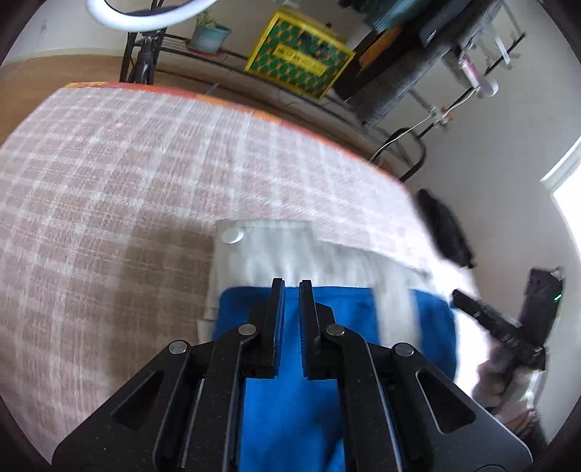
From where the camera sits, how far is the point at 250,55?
57.9cm

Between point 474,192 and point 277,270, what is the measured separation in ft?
4.517

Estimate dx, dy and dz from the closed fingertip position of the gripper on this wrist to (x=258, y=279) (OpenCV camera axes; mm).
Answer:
(-20, -4, 4)

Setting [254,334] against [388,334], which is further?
[388,334]

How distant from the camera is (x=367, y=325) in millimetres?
149

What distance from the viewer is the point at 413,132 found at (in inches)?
40.82

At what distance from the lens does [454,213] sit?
1082 mm

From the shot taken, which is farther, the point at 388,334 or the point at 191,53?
the point at 191,53

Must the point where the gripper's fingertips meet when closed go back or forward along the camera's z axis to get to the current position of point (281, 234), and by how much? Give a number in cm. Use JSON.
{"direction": "forward", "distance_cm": 3.2}

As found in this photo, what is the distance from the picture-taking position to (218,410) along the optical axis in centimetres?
3.9

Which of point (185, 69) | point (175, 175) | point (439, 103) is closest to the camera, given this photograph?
point (175, 175)

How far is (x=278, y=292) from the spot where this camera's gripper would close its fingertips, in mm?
30

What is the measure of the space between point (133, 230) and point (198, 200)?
7.0 cm

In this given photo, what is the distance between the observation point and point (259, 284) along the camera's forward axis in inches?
5.20

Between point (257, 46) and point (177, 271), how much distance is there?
2.445 ft

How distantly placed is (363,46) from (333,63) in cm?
18.1

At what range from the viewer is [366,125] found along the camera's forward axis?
3.247ft

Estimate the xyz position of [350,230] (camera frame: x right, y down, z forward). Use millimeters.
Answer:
(80, 2, 294)

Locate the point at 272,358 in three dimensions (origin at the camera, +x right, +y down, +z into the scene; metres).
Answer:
(-0.006, 0.041, 0.063)

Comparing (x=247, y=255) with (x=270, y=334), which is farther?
(x=247, y=255)

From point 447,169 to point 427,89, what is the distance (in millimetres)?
530

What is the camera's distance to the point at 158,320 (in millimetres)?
137

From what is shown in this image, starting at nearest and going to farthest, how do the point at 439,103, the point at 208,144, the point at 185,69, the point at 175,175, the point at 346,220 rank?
1. the point at 175,175
2. the point at 208,144
3. the point at 346,220
4. the point at 185,69
5. the point at 439,103

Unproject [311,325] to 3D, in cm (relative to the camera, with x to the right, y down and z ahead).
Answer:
(0.8, 3.7, 8.0)

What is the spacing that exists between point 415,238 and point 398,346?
0.411 m

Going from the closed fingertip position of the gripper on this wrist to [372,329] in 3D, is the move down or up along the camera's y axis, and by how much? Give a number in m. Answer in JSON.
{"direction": "down", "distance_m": 0.041}

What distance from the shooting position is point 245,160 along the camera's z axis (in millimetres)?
264
